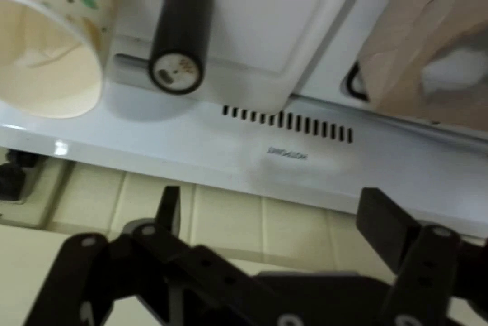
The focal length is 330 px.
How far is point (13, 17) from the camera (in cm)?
22.6
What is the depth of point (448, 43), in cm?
22.4
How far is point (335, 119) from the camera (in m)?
0.388
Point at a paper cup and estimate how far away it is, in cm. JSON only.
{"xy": [29, 45], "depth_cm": 24.3}
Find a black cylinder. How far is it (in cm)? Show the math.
Position in the image: (177, 61)
Opposite edges: (153, 41), (208, 49)
Apparent size = sqrt((208 - 153)**2 + (49 - 41)**2) = 56 px
Real size ~ 3.6 cm
Depth = focal length * real size / apparent size = 330 * 3.6 / 56 = 21.2 cm
